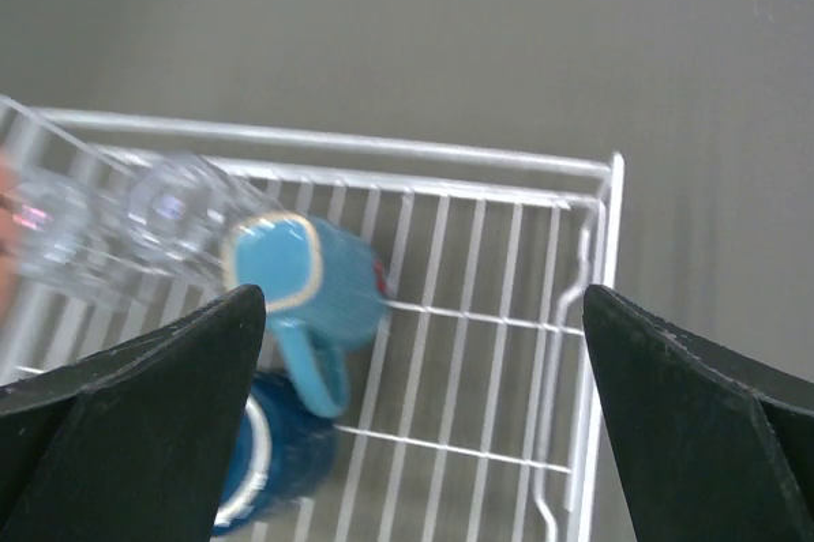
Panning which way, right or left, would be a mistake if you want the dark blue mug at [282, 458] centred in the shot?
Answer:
Right.
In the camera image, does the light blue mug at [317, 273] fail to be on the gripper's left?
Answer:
No.
